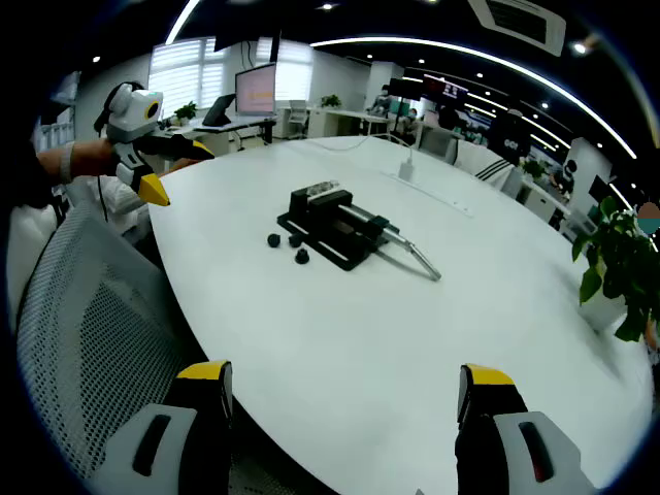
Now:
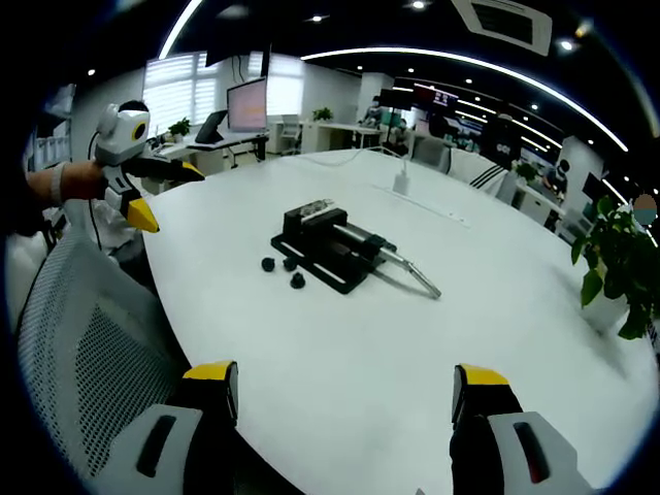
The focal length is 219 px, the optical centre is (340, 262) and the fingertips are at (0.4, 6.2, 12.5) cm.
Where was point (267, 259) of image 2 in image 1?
[273, 236]
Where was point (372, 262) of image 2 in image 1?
[375, 242]
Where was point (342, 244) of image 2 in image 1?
[347, 224]
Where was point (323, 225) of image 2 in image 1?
[328, 205]
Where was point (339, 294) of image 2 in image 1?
[342, 270]
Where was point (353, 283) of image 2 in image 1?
[356, 260]
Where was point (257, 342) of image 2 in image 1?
[259, 319]
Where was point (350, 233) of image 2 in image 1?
[354, 213]
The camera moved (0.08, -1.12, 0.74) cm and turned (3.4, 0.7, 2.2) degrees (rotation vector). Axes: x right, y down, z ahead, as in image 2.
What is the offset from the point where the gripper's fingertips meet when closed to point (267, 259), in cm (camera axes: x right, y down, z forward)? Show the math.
In image 1: (273, 236)
Lens distortion: small
Corrected for the turn = (273, 236) rotated by (-3.4, -0.7, -2.2) degrees = (270, 252)
Shift in y = 252 - 259 = -7 px, too small to triangulate
Estimated depth: about 27.4 cm
Right of the camera: about -9.4 cm
Down from the camera: about -0.4 cm
Offset = (right, down, depth) - fingertips = (-9.4, -0.4, 27.4) - (0.4, 6.2, 12.5) = (-9.8, -6.6, 14.9) cm
Between the fingers? no
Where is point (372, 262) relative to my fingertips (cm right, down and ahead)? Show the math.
In image 1: (375, 242)
Lens distortion: small
Corrected for the turn = (375, 242) rotated by (-3.4, -0.7, -2.2) degrees = (372, 254)
Shift in y = 254 - 262 = -8 px, too small to triangulate
Estimated depth: about 28.8 cm
Right of the camera = (x - centre x) * depth / focal length = (372 - 340) * 28.8 / 219 = 4.2 cm
Down from the camera = (y - centre y) * depth / focal length = (262 - 262) * 28.8 / 219 = 0.0 cm
Offset = (right, down, depth) - fingertips = (4.2, 0.0, 28.8) - (0.4, 6.2, 12.5) = (3.8, -6.2, 16.3) cm
Between the fingers? no
